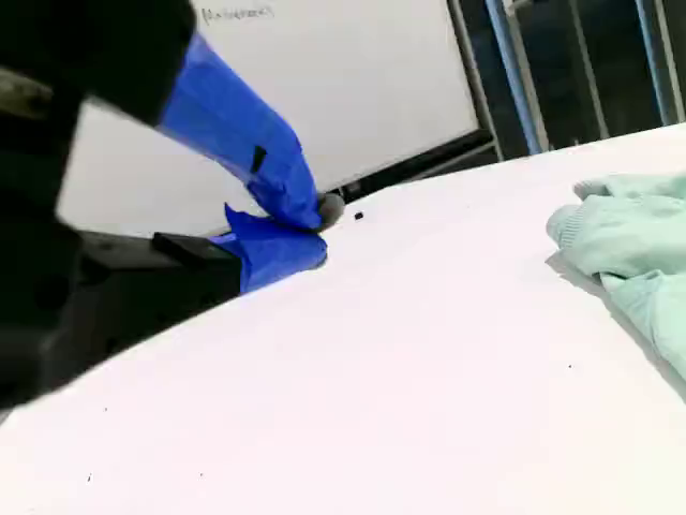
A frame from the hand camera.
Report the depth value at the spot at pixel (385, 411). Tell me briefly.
Close to 16.8 cm.
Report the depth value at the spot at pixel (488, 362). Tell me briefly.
Close to 17.6 cm.
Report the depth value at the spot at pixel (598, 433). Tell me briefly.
Close to 12.1 cm.
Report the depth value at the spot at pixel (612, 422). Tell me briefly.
Close to 12.4 cm.
